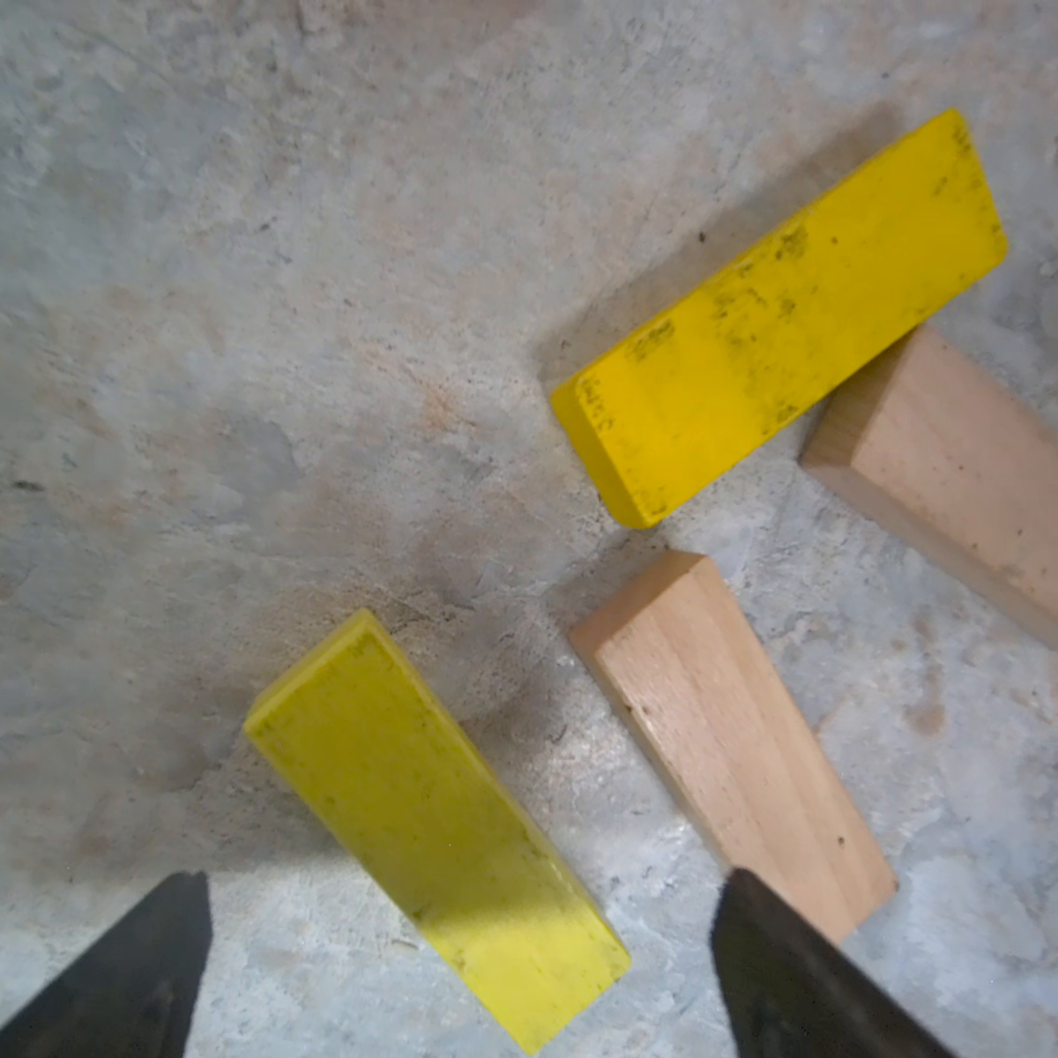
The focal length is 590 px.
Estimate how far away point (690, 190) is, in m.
0.114
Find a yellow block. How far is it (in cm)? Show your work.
Position in the image: (352, 725)
Edge pixels: (382, 886), (501, 784)
Size in pixels = √((501 - 382)² + (886 - 784)²) = 157 px
True size ≈ 2.8 cm
Distance = focal length · true size / size in pixels = 590 · 2.8 / 157 = 10.5 cm
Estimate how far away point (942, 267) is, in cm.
11.0
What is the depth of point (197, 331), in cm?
10.3
